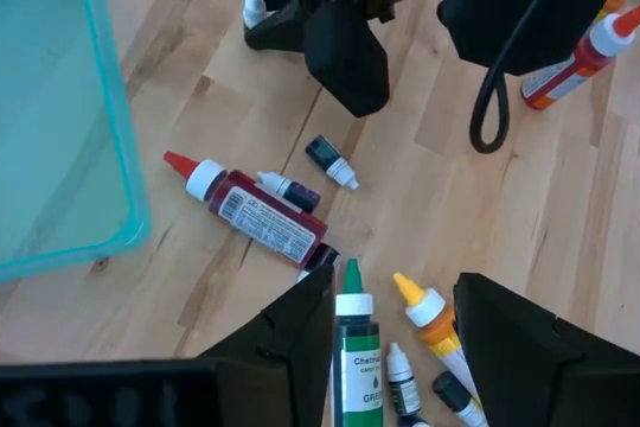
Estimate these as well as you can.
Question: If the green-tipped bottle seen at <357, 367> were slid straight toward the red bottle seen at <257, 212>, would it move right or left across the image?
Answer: Left

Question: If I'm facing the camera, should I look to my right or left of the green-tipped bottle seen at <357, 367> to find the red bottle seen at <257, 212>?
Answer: Right

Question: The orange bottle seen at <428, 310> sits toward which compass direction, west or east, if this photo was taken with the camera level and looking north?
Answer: East

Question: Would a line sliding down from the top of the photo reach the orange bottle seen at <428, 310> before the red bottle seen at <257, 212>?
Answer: No

